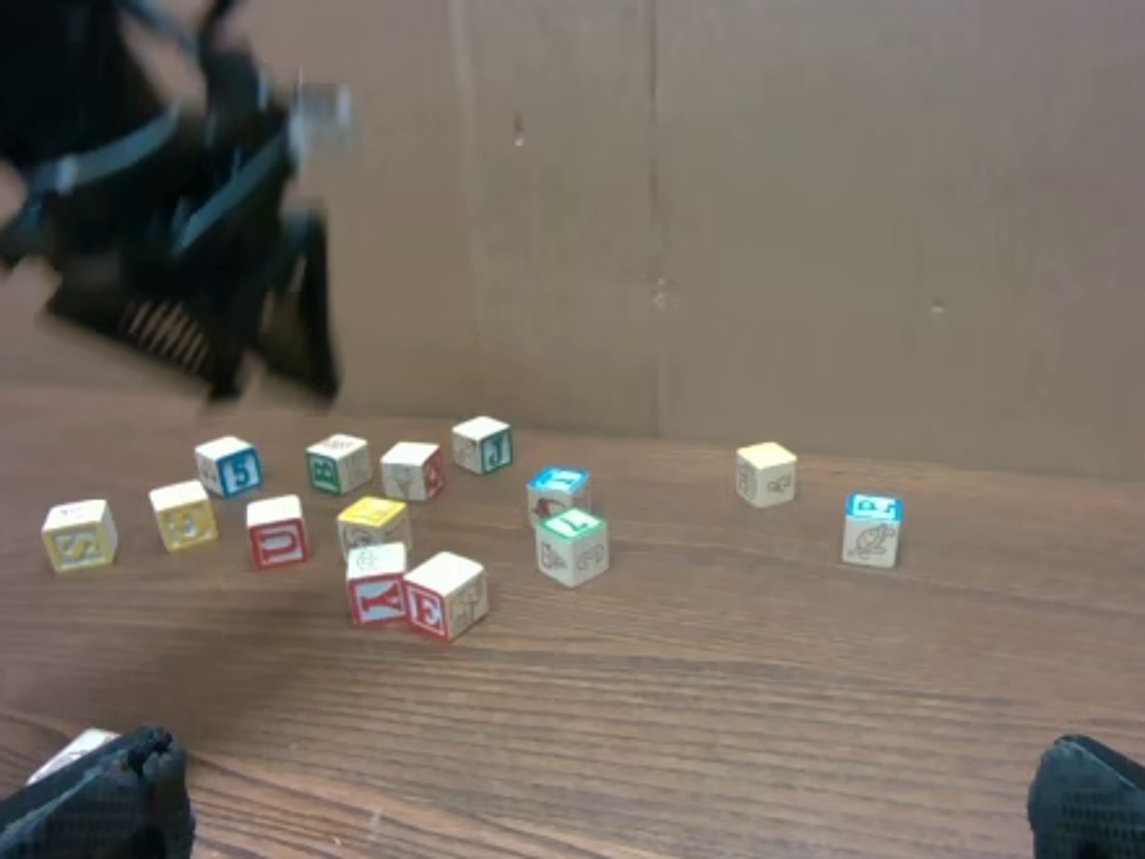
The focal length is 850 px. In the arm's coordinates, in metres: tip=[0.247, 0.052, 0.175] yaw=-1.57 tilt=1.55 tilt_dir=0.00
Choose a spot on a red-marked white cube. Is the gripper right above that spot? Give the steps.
Red-marked white cube: at (277, 524)
Spot straight below the gripper: below the image
Error right in the image ≈ -0.207 m
Error up in the image ≈ 0.350 m
Image right, in the arm's axes = (cos(yaw), sin(yaw)) = (cos(-1.57), sin(-1.57)) = (0.001, -1.000)
Image up, in the arm's axes = (-sin(yaw), cos(yaw)) = (1.000, 0.001)
Move = error right * image right + error up * image up = -0.207 * (0.001, -1.000) + 0.350 * (1.000, 0.001) = (0.350, 0.207) m
New position = tip + move = (0.247, 0.052) + (0.350, 0.207) = (0.597, 0.259) m
Length of the move = sqrt(0.350^2 + 0.207^2) = 0.407 m
Lined up (within 0.02 m)? 0.407 >= 0.02, so no
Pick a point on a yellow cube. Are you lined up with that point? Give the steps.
Yellow cube: at (373, 524)
Spot straight below the gripper: below the image
Error right in the image ≈ -0.149 m
Error up in the image ≈ 0.343 m
Image right, in the arm's axes = (cos(yaw), sin(yaw)) = (cos(-1.57), sin(-1.57)) = (0.001, -1.000)
Image up, in the arm's axes = (-sin(yaw), cos(yaw)) = (1.000, 0.001)
Move = error right * image right + error up * image up = -0.149 * (0.001, -1.000) + 0.343 * (1.000, 0.001) = (0.343, 0.149) m
New position = tip + move = (0.247, 0.052) + (0.343, 0.149) = (0.590, 0.201) m
Length of the move = sqrt(0.343^2 + 0.149^2) = 0.374 m
Lined up (within 0.02 m)? 0.374 >= 0.02, so no
